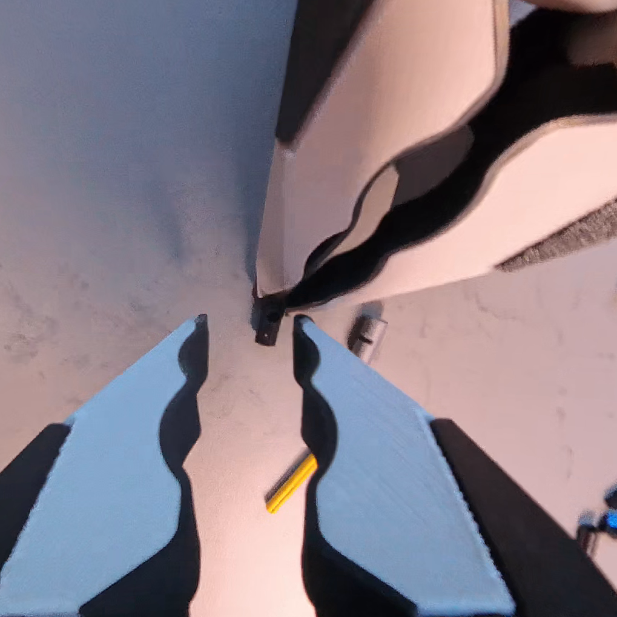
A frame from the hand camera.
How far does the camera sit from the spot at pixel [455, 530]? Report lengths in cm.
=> 7.2 centimeters
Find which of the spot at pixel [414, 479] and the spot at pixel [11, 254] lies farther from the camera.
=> The spot at pixel [11, 254]
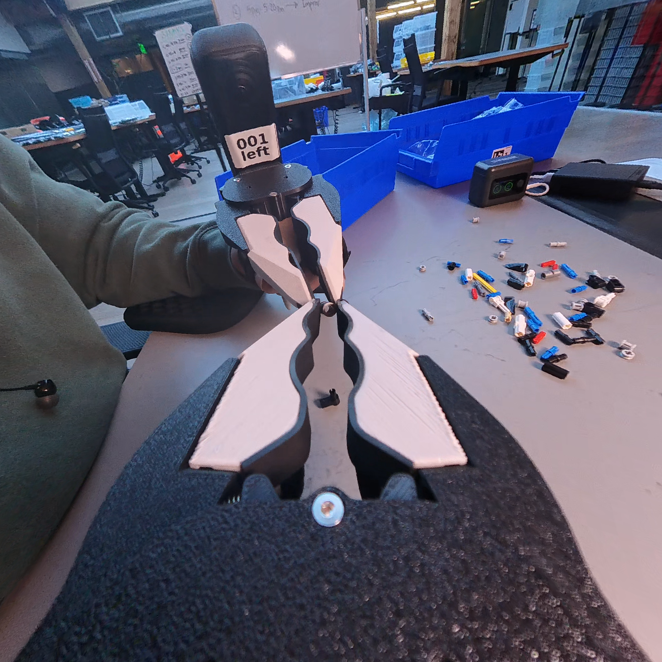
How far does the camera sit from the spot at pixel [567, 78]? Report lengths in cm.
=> 400.3 centimeters
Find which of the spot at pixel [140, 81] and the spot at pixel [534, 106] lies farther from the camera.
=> The spot at pixel [140, 81]
